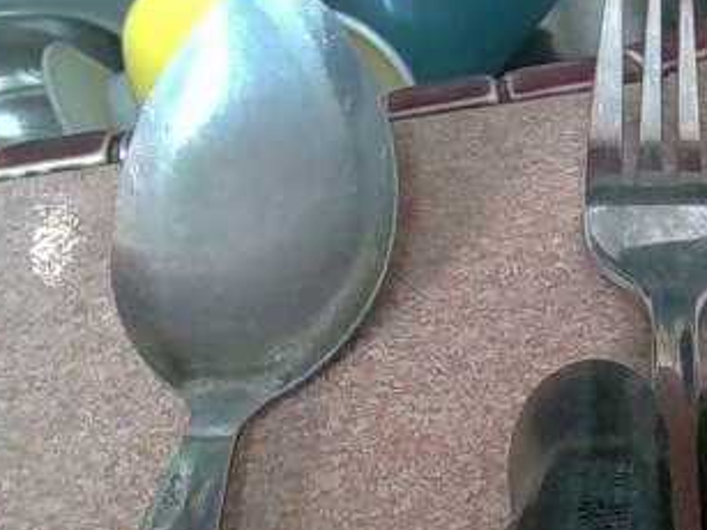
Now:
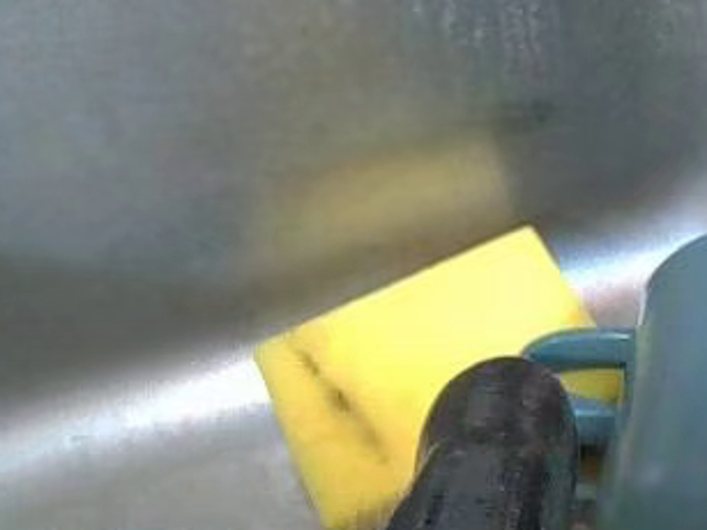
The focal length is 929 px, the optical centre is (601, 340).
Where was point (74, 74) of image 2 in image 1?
out of view
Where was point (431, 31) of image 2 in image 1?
out of view
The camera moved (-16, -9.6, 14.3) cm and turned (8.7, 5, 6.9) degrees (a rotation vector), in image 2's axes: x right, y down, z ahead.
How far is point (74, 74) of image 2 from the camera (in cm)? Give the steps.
Match in image 1: out of view, so can't triangulate
Estimated depth ≈ 20.4 cm
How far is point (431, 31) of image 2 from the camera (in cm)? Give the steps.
Match in image 1: out of view, so can't triangulate
Estimated depth ≈ 22.6 cm
